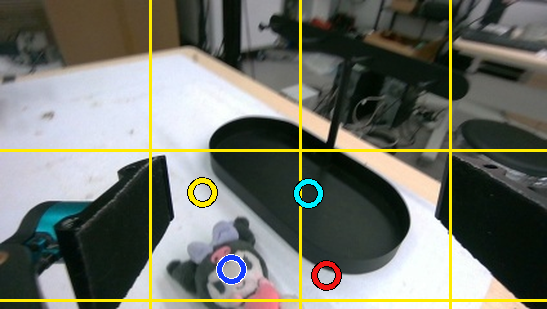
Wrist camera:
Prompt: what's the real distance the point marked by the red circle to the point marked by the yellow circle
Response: 18.5cm

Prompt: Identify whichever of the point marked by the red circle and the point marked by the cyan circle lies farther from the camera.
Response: the point marked by the cyan circle

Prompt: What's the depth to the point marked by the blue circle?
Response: 23.2cm

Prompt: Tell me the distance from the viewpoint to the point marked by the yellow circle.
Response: 36.9cm

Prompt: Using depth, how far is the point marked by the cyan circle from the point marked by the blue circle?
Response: 17.5cm

